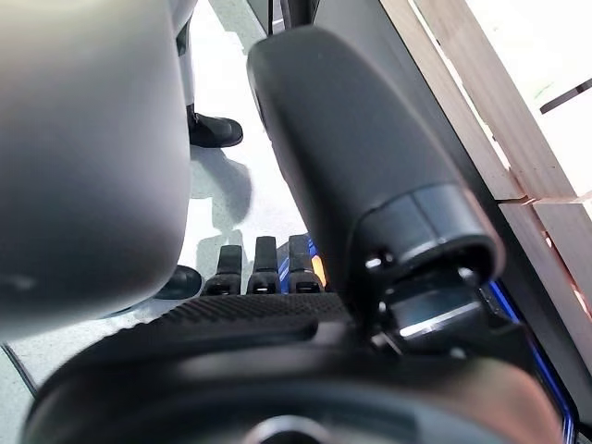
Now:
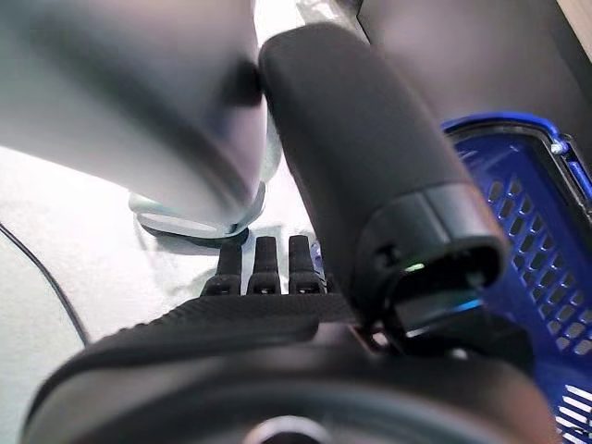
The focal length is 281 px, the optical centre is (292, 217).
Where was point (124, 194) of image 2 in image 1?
hidden
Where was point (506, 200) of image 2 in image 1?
hidden
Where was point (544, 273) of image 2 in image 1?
hidden
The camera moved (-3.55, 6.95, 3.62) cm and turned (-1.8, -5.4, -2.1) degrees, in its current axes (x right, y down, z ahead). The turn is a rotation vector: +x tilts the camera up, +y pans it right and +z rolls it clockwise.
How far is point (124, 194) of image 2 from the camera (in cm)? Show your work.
Match in image 1: hidden, so can't triangulate
Depth by eye ≈ 48.6 cm
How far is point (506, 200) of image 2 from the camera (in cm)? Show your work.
Match in image 1: hidden, so can't triangulate
Depth by eye ≈ 32.2 cm
